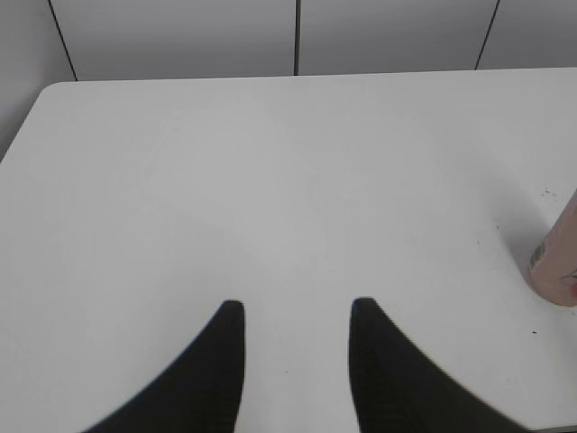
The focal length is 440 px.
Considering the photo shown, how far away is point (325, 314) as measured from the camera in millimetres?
408

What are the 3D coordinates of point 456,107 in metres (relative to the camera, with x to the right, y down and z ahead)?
(0.252, -0.141, 0.668)

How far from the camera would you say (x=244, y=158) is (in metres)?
0.571

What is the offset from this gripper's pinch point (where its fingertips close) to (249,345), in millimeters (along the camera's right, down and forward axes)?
(-37, 89, 265)

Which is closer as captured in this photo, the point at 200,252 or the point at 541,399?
the point at 541,399

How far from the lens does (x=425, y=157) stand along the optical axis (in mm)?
581

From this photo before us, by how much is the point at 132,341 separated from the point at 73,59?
583mm

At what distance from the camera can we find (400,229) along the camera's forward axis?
0.487m

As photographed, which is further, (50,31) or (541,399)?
(50,31)

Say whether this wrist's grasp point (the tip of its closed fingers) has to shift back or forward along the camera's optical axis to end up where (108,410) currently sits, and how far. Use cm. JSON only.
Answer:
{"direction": "forward", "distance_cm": 22.6}

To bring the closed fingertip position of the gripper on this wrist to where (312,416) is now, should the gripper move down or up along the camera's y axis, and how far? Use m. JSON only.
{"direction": "down", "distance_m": 0.130}

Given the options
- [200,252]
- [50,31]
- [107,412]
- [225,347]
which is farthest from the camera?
[50,31]

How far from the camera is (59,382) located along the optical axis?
361 millimetres

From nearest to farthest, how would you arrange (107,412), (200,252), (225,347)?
(225,347)
(107,412)
(200,252)

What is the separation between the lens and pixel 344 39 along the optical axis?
0.790 m

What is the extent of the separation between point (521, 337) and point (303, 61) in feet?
1.934

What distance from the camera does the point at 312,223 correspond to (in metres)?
0.491

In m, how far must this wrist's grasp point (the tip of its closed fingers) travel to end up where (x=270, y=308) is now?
0.299

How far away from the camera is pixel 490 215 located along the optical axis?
1.658ft

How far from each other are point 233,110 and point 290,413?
434 millimetres

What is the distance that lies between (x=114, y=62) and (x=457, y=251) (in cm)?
64.7

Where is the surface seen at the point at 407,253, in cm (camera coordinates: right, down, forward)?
(12.5, 5.3, 46.3)

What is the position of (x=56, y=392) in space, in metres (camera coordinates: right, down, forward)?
(-0.184, 0.152, 0.355)

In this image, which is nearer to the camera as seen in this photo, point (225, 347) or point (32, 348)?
point (225, 347)

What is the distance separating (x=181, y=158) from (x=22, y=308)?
0.245 metres

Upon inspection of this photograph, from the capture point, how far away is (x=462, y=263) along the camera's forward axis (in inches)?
17.90

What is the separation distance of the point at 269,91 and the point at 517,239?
15.95 inches
